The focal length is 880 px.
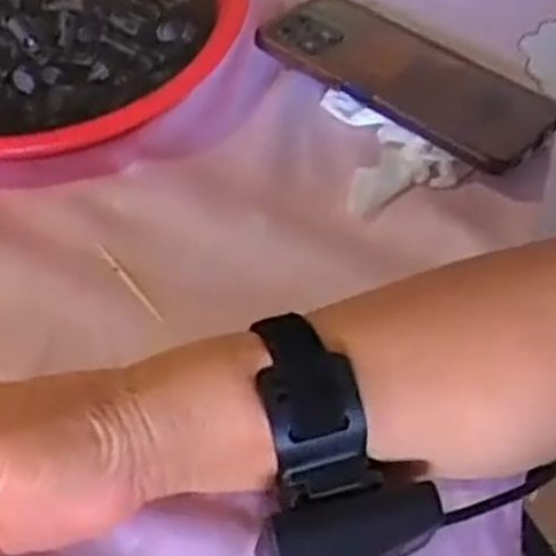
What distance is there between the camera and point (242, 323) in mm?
403

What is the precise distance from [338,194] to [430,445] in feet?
0.506

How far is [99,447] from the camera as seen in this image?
0.298 meters

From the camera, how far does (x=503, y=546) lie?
1.204ft

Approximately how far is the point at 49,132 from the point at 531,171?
247mm

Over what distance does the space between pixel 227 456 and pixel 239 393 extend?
0.083 feet

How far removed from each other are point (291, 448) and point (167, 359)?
0.057m

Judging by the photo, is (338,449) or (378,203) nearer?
(338,449)

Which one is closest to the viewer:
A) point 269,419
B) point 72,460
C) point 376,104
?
point 72,460

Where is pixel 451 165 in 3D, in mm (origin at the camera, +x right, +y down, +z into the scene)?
(89, -57, 457)

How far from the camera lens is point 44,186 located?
44.9cm

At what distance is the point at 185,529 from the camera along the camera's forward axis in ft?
1.151

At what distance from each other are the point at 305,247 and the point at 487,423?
0.431 ft

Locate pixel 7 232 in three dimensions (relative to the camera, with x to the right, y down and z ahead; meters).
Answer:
(-0.133, -0.022, 0.429)

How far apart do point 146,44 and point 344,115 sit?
0.374 feet

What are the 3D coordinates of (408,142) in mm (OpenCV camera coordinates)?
(68, -71, 467)

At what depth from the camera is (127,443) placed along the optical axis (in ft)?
1.007

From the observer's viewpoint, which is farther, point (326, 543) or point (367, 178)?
point (367, 178)

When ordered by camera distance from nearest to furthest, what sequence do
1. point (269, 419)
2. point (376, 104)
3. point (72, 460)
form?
point (72, 460) → point (269, 419) → point (376, 104)

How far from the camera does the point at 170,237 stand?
430 millimetres

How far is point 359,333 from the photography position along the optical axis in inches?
13.44

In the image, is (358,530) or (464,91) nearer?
(358,530)

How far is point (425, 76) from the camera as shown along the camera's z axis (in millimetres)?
487
